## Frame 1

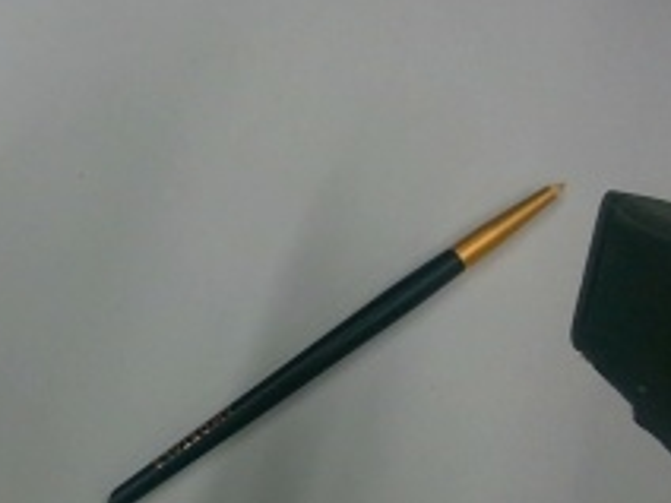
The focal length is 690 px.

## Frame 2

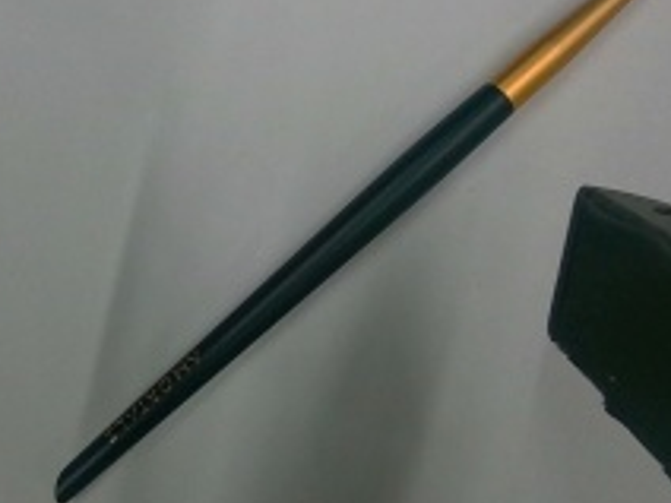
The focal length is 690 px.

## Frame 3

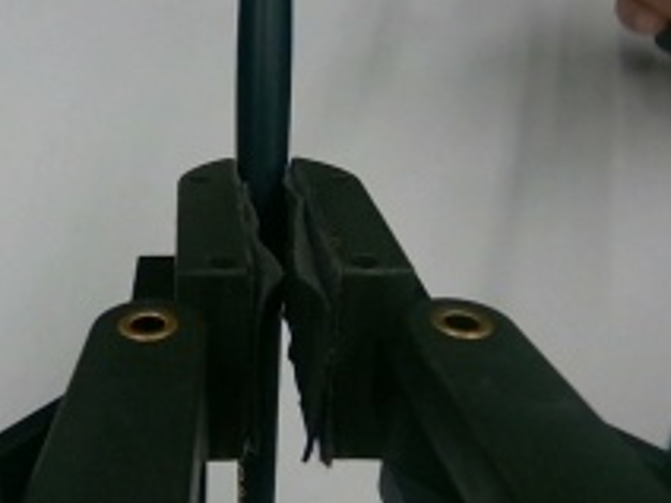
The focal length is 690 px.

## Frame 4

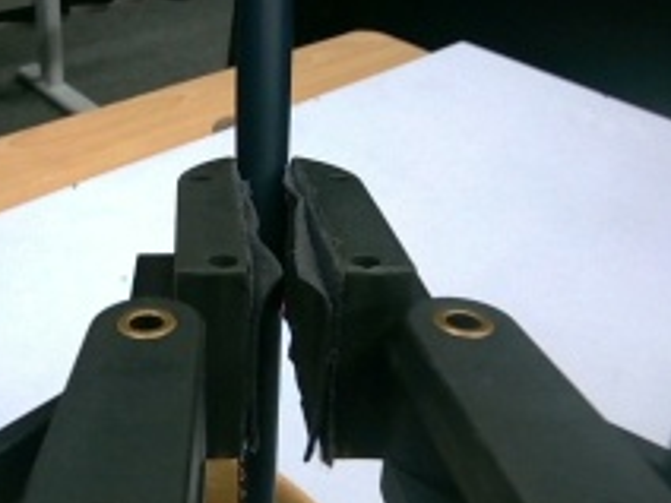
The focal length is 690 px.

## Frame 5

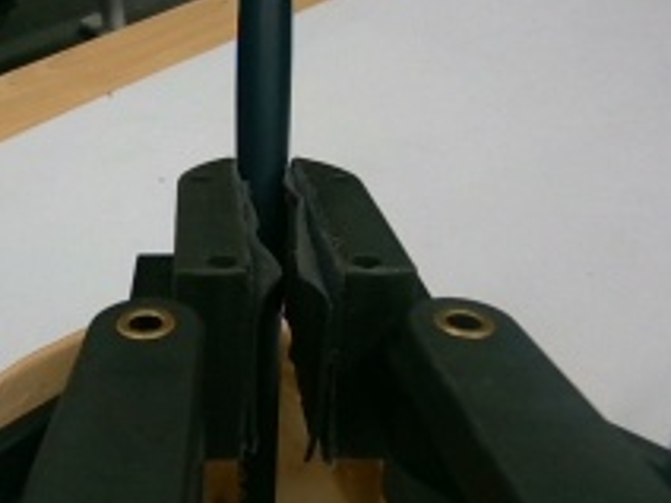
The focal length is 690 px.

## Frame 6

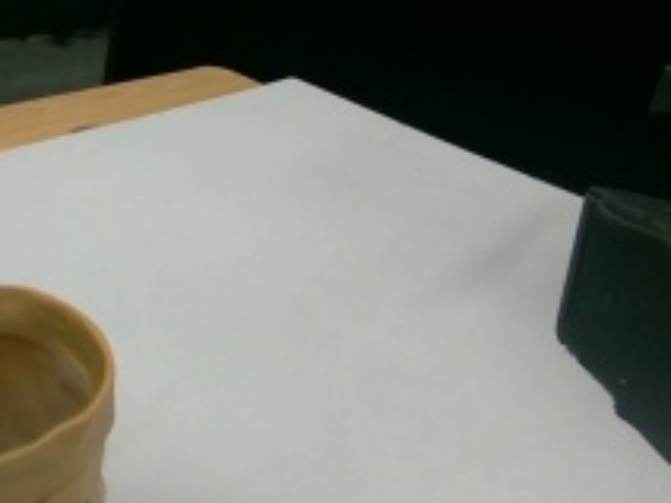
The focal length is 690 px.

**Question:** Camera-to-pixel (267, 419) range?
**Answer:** 292 millimeters

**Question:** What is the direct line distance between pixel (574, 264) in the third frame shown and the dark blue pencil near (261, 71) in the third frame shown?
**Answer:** 228 millimeters

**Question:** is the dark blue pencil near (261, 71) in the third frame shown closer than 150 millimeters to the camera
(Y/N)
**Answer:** Y

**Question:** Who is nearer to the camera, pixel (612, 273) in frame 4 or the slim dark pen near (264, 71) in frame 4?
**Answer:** the slim dark pen near (264, 71) in frame 4

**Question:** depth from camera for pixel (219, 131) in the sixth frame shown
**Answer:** 547 millimeters

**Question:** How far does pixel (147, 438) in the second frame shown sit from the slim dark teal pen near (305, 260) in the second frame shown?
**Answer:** 46 millimeters

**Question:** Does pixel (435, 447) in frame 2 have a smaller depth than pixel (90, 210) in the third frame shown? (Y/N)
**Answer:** Y

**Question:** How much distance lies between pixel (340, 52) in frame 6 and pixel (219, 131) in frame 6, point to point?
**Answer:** 633 millimeters

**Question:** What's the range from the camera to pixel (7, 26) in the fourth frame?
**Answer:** 2091 millimeters

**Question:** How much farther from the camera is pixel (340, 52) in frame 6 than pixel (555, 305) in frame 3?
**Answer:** 847 millimeters

